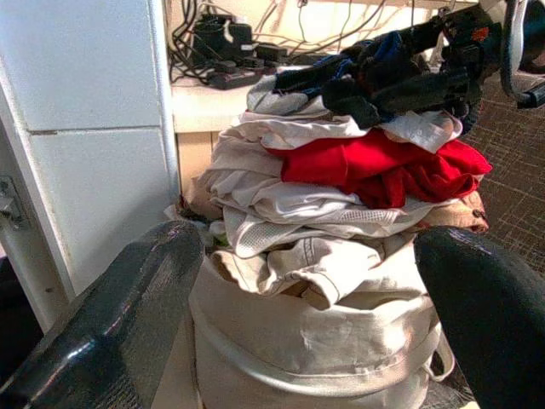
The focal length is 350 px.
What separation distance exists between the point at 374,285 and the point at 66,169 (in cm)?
36.4

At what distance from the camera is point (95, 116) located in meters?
0.383

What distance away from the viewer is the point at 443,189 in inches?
12.84

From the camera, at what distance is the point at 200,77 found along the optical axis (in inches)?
31.95

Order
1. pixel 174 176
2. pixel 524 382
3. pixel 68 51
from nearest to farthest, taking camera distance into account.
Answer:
1. pixel 524 382
2. pixel 68 51
3. pixel 174 176

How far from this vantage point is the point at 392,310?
344 millimetres

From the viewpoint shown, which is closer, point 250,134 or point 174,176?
point 250,134

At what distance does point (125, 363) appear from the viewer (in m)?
0.062

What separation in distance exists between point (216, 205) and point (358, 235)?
6.99 inches

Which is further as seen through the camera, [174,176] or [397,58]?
[174,176]

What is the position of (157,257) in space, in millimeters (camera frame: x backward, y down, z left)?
(-74, 12, 25)

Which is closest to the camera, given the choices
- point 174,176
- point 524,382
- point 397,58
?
point 524,382

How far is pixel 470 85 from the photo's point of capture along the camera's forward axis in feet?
0.872

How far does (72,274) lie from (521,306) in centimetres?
52.4

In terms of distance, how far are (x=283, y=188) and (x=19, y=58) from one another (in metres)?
0.279

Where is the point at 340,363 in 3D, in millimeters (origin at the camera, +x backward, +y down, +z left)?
(-335, 155, -62)

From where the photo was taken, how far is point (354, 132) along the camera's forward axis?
0.972 feet

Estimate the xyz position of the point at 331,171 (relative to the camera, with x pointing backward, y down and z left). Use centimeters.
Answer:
(-31.3, -2.9, -5.0)

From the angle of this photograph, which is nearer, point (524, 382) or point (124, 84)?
point (524, 382)

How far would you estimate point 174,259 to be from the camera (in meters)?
0.081

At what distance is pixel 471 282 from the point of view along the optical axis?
3.06 inches

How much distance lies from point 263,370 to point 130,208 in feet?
0.854

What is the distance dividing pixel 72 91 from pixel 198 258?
350 mm
